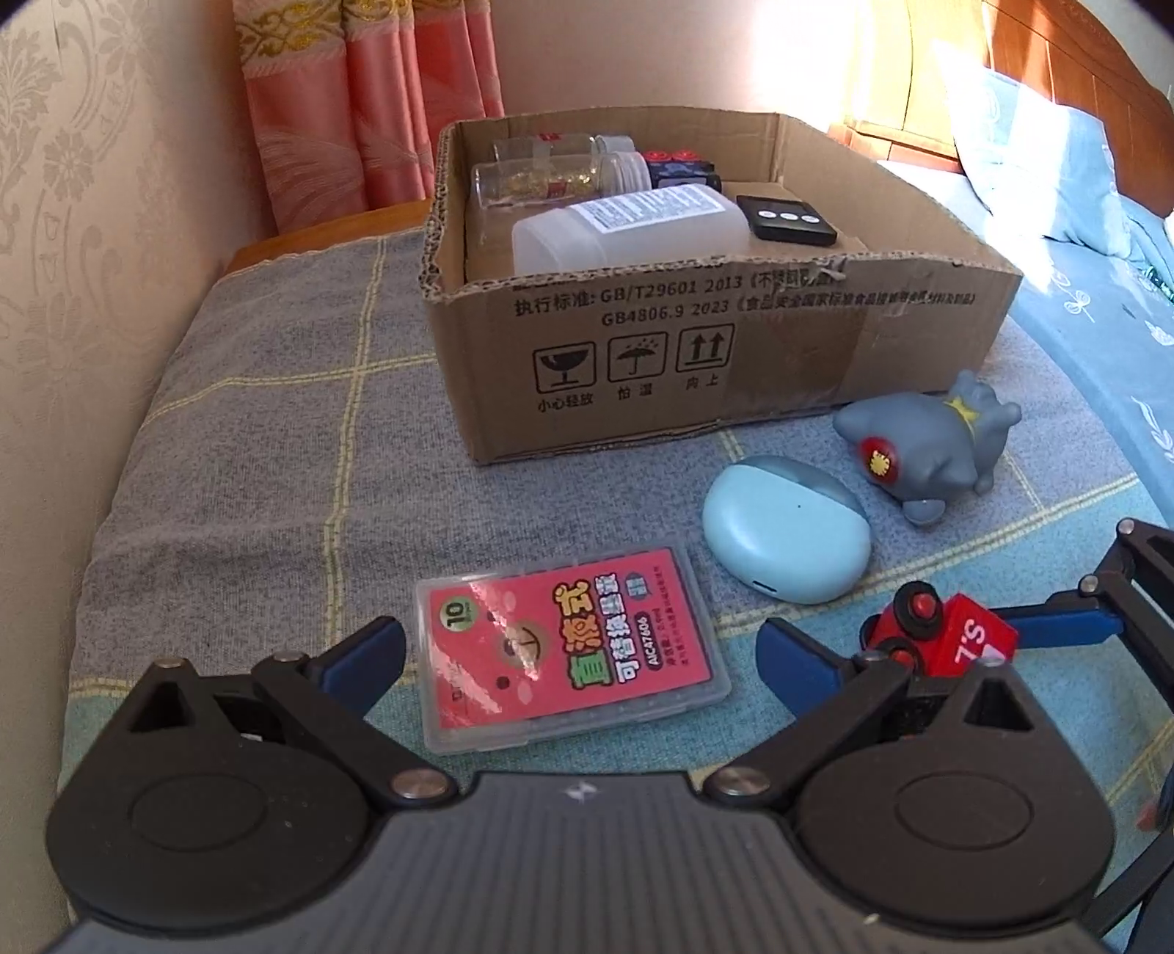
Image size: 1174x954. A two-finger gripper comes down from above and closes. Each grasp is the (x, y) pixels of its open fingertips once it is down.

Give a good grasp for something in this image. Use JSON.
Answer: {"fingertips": [[542, 540], [591, 771]]}

